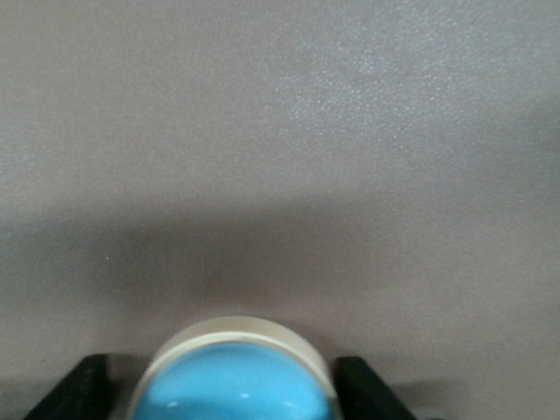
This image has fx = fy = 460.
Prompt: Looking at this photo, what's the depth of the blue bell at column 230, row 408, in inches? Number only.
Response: 4.6

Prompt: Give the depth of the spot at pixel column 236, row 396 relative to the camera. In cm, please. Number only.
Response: 11.7

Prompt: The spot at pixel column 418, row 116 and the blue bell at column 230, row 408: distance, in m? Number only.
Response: 0.096

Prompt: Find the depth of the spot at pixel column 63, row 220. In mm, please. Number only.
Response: 138

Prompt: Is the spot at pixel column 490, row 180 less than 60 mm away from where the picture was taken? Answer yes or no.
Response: no

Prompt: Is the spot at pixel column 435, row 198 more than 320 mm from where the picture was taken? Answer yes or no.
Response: no

